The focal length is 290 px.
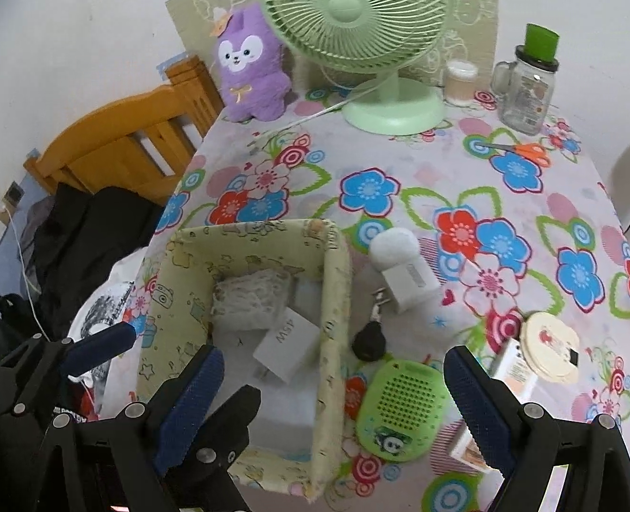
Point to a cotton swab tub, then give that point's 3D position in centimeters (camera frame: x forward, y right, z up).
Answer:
[460,83], at (38.3, 23.6, 29.2)

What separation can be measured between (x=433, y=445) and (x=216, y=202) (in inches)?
15.99

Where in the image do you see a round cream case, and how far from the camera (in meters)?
(549, 345), 0.197 meters

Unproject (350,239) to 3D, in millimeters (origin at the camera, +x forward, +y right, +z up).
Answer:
(329, 40, 19)

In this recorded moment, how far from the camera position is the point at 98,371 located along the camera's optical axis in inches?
16.86

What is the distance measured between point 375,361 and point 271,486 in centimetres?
15.2

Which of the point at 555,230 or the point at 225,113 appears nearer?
the point at 555,230

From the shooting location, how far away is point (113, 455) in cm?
4.7

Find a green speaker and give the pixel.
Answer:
(400, 407)

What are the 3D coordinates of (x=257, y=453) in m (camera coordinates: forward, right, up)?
(0.194, -0.049, -0.157)

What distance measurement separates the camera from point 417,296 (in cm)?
25.5

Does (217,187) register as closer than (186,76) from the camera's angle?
Yes

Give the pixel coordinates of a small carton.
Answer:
(517, 368)

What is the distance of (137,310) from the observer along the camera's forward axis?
13.65 inches

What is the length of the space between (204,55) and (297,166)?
0.355m

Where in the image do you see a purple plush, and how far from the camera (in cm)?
[250,66], 40.9 cm

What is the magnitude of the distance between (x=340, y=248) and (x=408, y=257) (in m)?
0.099

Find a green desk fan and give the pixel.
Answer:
[360, 13]

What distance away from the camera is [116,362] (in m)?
0.313

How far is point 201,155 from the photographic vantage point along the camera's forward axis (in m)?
0.486

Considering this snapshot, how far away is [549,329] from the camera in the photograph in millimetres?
209

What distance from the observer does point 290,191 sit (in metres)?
0.386

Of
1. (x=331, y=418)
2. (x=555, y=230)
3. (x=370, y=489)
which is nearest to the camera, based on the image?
(x=331, y=418)
